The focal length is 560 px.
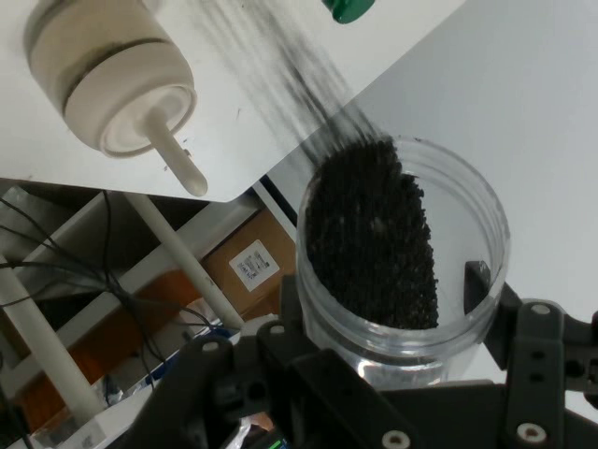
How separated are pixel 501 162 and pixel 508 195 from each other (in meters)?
0.06

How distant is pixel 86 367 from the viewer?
1.39 metres

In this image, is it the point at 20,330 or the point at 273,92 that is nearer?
the point at 273,92

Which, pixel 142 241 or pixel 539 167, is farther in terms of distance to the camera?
pixel 142 241

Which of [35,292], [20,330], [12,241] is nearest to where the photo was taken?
[20,330]

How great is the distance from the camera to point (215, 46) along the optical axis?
1.599ft

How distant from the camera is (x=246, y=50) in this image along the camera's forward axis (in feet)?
1.73

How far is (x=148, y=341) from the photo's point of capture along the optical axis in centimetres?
133.9

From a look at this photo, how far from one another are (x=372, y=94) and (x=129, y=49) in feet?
2.42

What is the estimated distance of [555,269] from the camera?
37.20 inches

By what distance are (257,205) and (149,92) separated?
1.12m

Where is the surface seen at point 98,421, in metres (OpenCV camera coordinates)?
(-0.256, 0.251, 0.725)

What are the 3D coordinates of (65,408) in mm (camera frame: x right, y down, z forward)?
(-560, 442, 1367)

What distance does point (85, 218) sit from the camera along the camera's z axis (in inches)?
55.02

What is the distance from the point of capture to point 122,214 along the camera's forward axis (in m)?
1.43

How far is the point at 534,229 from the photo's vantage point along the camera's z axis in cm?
94.7

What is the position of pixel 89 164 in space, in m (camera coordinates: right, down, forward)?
(-0.191, -0.054, 0.515)

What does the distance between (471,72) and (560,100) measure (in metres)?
0.14

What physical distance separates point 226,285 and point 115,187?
918mm

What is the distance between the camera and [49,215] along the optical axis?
160.5cm

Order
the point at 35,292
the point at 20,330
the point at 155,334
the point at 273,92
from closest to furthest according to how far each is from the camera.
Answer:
1. the point at 273,92
2. the point at 20,330
3. the point at 155,334
4. the point at 35,292

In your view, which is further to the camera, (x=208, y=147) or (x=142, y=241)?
(x=142, y=241)

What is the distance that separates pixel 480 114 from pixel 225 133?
1.602 ft
